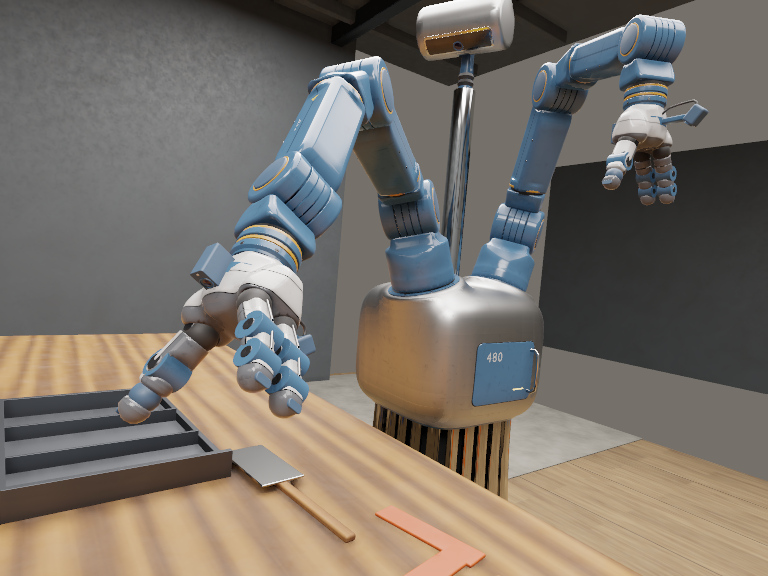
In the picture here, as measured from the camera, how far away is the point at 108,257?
344.7 cm

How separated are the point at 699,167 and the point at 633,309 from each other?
81.20 inches

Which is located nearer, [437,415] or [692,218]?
[437,415]

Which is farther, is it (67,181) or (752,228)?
(752,228)

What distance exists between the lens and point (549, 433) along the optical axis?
3.581 m

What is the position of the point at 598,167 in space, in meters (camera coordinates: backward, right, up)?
(-7.534, 3.311, 1.860)

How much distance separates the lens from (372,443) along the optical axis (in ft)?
2.594

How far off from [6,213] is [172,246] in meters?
1.005

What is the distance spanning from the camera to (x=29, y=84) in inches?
122.11

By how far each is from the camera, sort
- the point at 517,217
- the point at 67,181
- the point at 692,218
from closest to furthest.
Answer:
the point at 517,217, the point at 67,181, the point at 692,218

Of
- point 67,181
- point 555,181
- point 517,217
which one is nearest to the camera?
point 517,217

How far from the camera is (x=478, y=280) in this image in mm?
1136

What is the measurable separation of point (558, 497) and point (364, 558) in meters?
2.428

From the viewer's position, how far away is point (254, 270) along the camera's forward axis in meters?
0.378

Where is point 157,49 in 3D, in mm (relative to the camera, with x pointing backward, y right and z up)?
(-3513, -1630, 1716)

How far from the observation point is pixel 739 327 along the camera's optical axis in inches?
235.31

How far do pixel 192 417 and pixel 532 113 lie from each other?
93.9 centimetres

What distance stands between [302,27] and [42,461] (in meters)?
4.310

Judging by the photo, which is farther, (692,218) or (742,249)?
(692,218)

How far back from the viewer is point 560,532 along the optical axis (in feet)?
1.844

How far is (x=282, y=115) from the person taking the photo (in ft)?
13.495

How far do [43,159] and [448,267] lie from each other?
3.293m

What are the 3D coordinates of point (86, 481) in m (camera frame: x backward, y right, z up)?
(-0.530, -0.323, -0.210)
